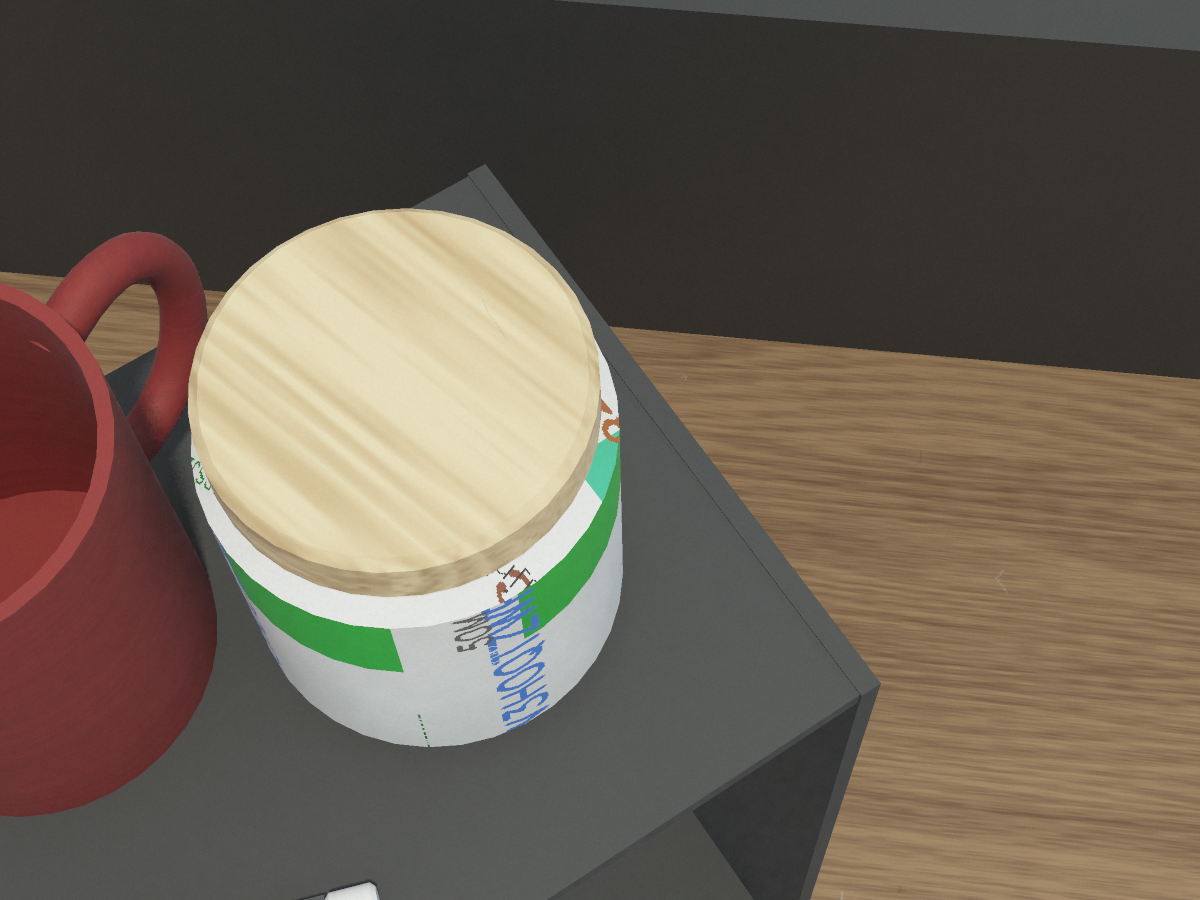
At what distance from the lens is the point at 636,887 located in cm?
65.0

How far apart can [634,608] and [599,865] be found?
57mm

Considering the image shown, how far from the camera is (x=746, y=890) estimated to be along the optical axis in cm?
64.9

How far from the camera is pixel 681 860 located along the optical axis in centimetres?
65.3

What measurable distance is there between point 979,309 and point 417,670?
39.5 centimetres

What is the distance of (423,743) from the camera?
0.406 metres

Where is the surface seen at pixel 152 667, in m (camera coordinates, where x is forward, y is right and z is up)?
(0.387, -0.089, -0.043)

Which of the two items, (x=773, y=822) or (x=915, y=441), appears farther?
(x=915, y=441)

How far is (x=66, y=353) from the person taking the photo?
1.180 feet

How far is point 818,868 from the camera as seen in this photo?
559 millimetres

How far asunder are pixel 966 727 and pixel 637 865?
12.5 centimetres

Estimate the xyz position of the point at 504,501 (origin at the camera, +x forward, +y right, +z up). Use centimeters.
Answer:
(33.5, -1.6, -0.9)

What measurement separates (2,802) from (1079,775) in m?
0.396

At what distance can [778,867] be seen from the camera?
0.585 metres

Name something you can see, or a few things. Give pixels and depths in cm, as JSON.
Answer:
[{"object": "jar", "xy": [413, 472], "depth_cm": 33.8}]

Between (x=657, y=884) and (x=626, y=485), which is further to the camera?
(x=657, y=884)

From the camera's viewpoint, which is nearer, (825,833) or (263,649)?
(263,649)

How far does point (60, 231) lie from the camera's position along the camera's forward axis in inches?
28.91
